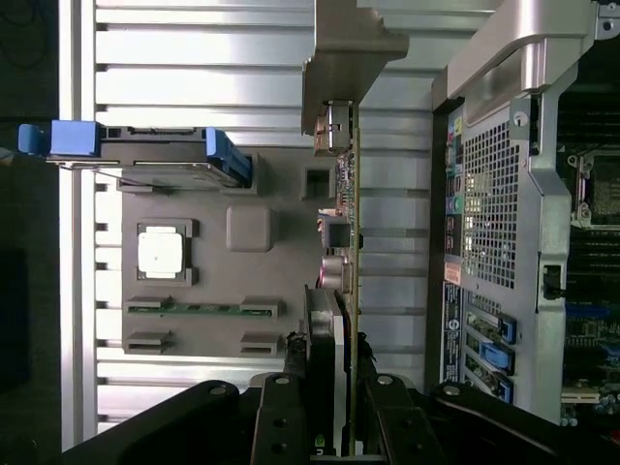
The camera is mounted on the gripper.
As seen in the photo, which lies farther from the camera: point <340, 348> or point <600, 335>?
point <600, 335>

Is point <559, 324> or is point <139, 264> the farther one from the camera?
point <139, 264>

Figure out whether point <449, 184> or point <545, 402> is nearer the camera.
point <545, 402>

